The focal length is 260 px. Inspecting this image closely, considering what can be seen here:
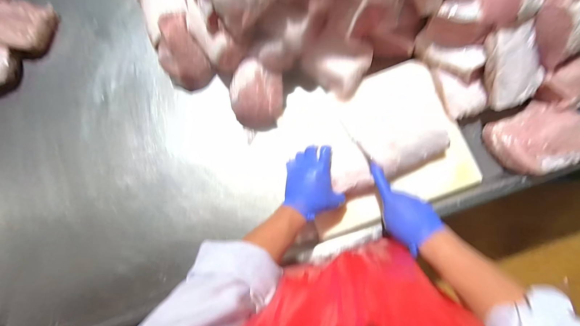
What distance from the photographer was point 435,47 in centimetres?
54.5

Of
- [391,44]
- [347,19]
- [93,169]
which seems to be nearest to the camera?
[347,19]

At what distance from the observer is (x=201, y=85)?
643mm

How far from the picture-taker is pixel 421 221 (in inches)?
16.72

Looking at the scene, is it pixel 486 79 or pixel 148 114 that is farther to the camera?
pixel 148 114

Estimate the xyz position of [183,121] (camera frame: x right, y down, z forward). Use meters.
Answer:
(-0.270, -0.106, 0.651)

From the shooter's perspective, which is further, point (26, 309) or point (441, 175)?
point (26, 309)

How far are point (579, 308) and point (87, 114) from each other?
2164 millimetres

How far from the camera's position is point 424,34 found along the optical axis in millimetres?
544

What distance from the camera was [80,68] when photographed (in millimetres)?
677

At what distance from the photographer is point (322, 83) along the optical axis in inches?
23.61

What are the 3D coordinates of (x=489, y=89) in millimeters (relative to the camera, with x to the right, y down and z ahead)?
(406, -149, 522)

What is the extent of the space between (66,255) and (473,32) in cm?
102.9

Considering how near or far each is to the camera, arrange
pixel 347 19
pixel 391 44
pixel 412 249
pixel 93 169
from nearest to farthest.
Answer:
pixel 412 249 < pixel 347 19 < pixel 391 44 < pixel 93 169

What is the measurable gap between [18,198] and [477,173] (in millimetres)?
1134

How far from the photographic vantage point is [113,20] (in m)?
0.727

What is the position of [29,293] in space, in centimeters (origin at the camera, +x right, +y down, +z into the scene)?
(-63.1, 31.6, 62.2)

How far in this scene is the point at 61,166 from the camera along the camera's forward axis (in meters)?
0.662

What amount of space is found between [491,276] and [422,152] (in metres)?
0.249

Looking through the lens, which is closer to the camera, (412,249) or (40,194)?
(412,249)

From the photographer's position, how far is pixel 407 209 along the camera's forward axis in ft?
1.469

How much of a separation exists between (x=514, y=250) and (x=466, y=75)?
3.745ft

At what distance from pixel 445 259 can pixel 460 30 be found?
0.428 meters
